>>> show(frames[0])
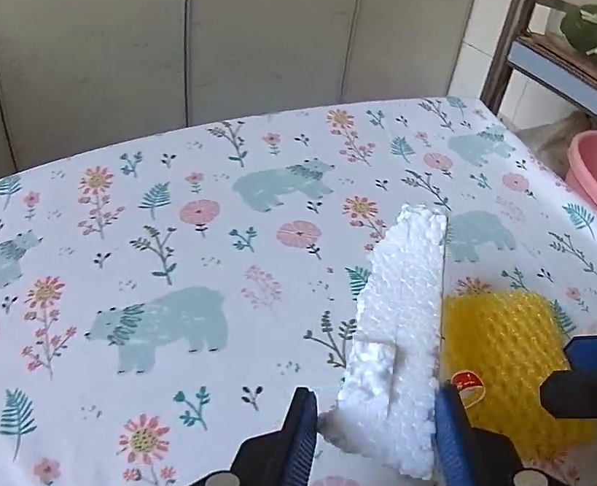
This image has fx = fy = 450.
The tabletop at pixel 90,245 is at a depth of 22.4 cm.
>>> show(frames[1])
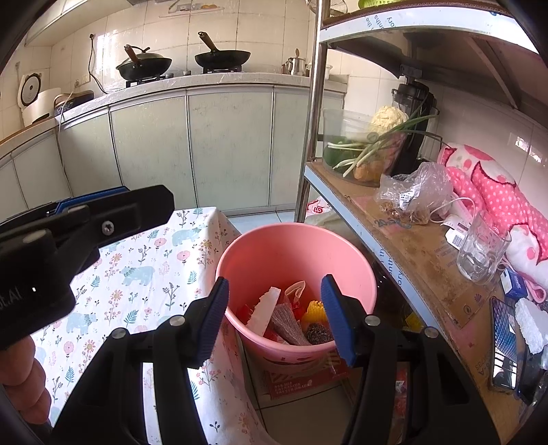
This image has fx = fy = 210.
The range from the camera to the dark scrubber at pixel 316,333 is 34.7 cm.
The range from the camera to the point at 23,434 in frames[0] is 14.5 cm.
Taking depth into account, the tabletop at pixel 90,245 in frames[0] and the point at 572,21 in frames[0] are 63.7 cm apart.
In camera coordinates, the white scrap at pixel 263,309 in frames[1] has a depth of 30.9 cm.
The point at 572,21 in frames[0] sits 49.2 cm from the camera.
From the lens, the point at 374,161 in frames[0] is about 30.1 cm away.
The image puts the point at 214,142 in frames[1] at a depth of 90.5 cm.
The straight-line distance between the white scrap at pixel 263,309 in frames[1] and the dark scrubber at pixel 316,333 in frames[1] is 12.2 cm.
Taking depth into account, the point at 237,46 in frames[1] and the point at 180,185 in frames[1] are 102.8 cm apart.
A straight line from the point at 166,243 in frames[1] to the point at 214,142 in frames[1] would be 72.3 cm long.
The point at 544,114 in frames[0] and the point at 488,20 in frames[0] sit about 31.1 cm from each other.
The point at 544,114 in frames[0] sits 97.7 cm from the camera.
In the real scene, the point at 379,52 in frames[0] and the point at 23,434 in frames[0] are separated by 111.9 cm, point to point.
